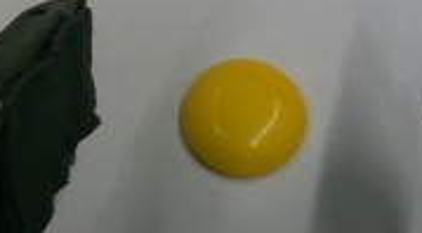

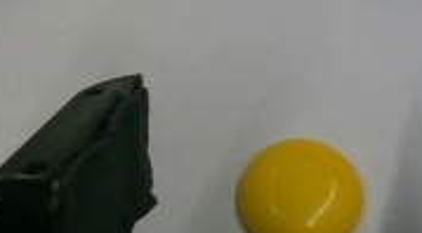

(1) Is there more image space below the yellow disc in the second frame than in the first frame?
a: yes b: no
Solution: b
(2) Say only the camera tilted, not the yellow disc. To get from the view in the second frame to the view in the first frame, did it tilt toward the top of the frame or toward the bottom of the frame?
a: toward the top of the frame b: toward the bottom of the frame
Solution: b
